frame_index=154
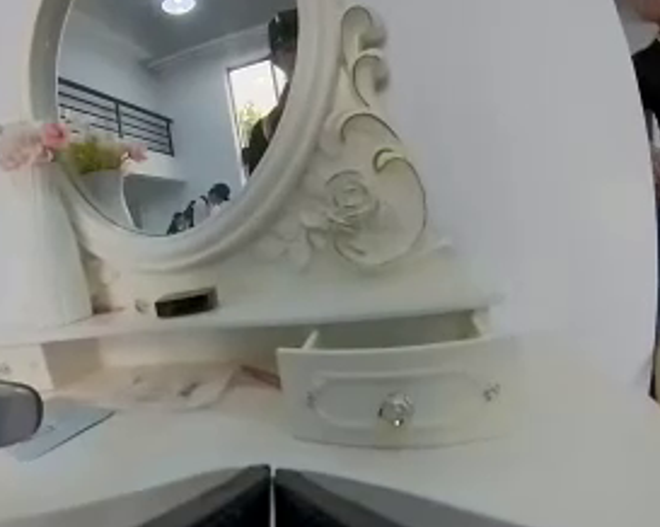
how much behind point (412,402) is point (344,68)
Approximately 170 mm.
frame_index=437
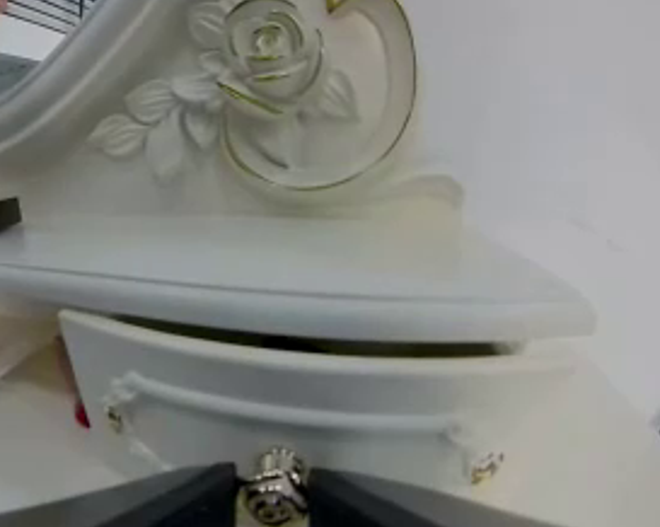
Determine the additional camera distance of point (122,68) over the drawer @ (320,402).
94 mm.
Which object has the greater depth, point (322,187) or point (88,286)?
I think point (322,187).
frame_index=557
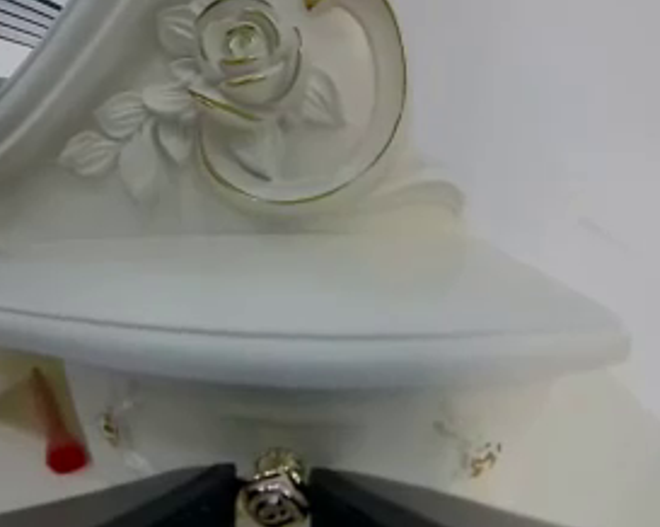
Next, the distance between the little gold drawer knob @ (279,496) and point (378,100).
Roughly 179 mm in a straight line.
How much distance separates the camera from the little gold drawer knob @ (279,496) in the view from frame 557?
Estimated at 96 mm.
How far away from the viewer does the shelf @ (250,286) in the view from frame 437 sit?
Approximately 99 mm.
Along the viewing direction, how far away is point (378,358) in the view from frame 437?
I'd say 105 mm.
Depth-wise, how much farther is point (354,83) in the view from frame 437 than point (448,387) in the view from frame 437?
About 92 mm further away.
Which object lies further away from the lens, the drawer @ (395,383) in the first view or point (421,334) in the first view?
It's point (421,334) in the first view.
